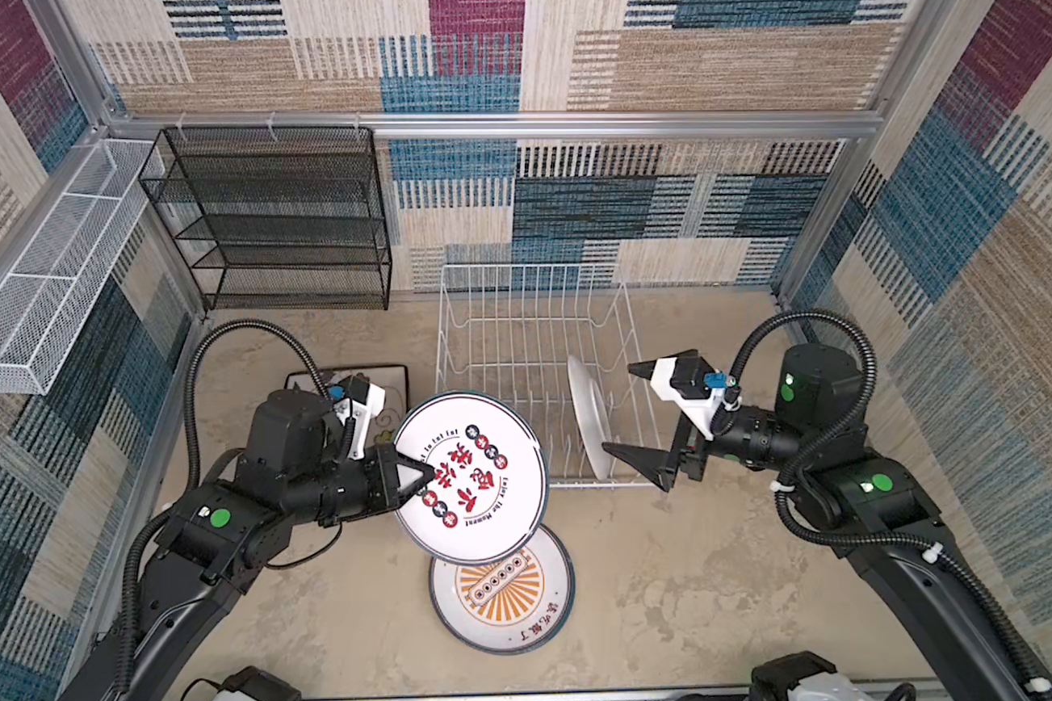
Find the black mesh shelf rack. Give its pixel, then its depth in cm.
(264, 218), 111.7 cm
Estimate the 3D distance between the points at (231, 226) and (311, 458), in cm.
73.0
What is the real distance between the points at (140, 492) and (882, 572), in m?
1.030
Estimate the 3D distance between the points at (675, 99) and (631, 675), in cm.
84.0
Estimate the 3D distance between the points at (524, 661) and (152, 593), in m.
0.519
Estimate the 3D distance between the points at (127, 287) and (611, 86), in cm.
84.7
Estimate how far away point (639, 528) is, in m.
0.927
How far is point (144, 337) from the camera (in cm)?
107.1
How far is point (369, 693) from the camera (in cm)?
78.4
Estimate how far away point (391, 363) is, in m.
1.094
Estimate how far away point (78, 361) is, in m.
0.895
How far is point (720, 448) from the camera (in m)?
0.598
